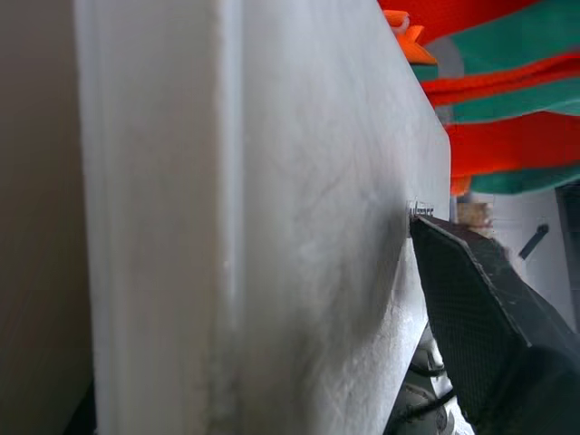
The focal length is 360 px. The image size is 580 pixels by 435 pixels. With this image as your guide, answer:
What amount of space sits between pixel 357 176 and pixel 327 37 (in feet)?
0.089

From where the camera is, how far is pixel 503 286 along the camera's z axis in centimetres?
6.4

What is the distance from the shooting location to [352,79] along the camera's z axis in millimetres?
73

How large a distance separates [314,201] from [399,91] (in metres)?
0.061

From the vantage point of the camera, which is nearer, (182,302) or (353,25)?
(182,302)

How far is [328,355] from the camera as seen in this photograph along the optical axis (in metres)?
0.065

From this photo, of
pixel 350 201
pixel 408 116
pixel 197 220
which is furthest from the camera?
pixel 408 116

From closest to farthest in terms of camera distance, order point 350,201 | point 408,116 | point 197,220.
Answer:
point 197,220 < point 350,201 < point 408,116

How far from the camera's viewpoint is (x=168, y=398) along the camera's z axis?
5.2 centimetres

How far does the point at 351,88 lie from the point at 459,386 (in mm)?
63

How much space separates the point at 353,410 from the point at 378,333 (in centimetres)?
2.0

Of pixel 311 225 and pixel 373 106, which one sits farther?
pixel 373 106

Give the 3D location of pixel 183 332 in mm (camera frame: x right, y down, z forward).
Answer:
(-15, 16, 51)

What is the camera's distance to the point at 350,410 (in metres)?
0.075

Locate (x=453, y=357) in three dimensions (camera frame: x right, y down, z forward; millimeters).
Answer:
(33, 28, 72)

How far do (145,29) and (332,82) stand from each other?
0.032 meters

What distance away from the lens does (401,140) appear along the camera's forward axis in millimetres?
106

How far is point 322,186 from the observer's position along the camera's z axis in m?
0.062

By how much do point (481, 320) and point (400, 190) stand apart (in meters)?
0.049

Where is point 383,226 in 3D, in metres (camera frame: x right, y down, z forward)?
(0.024, 0.002, 0.091)

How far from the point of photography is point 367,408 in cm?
8.3

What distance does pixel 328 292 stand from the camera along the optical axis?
0.211 feet

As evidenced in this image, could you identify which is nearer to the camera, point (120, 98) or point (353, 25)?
point (120, 98)
